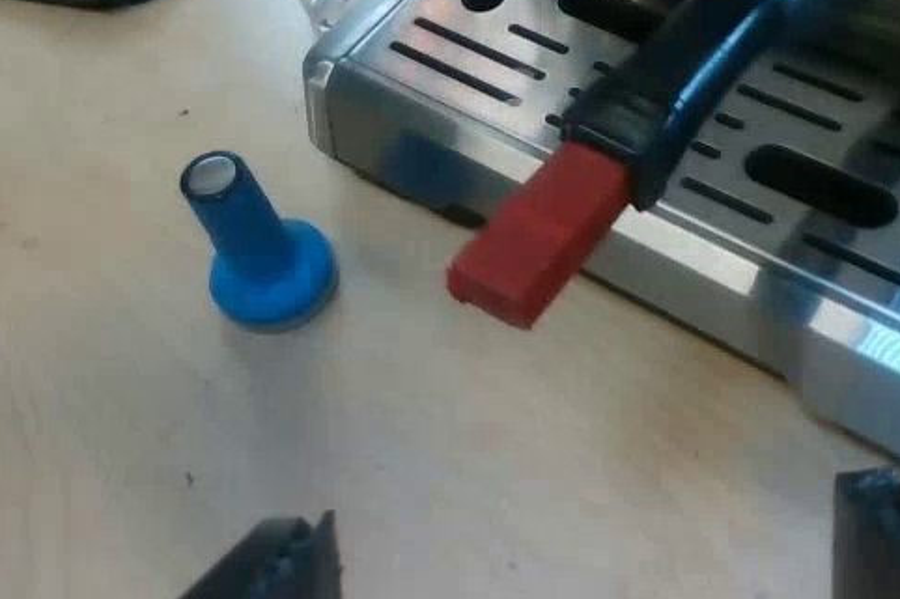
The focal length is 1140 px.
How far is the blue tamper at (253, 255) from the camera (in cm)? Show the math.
Physical span ≈ 7.3 cm
Edge pixels: (179, 187), (315, 312)
Apparent span = √((315 - 179)² + (312 - 187)²) = 185 px
Depth = focal length · physical span / apparent span = 1140 · 7.3 / 185 = 45.0 cm
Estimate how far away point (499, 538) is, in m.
0.403
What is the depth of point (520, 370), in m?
0.439
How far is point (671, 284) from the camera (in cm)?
40.4
